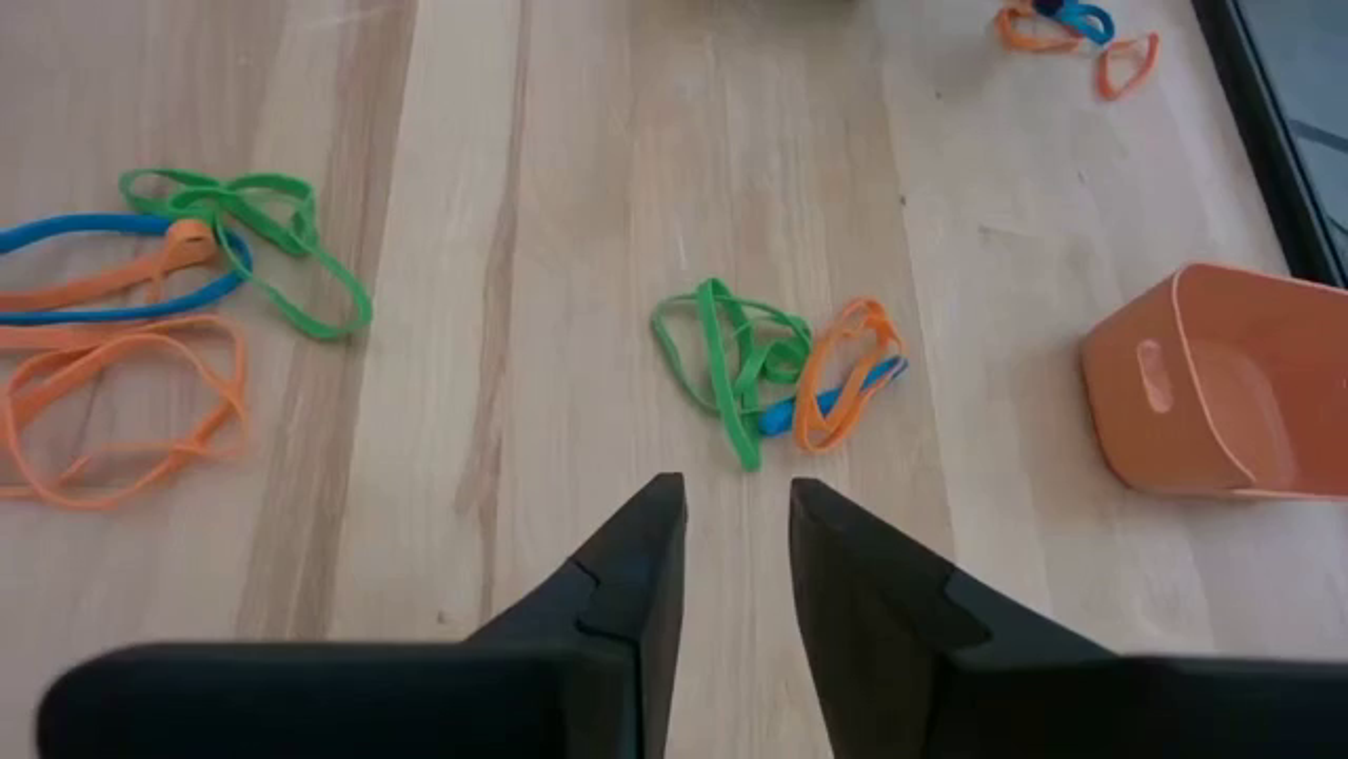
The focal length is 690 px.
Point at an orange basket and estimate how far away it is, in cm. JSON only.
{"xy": [1214, 361], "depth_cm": 37.1}
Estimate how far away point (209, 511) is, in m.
0.201
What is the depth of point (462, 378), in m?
0.239
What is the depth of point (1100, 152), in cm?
41.2
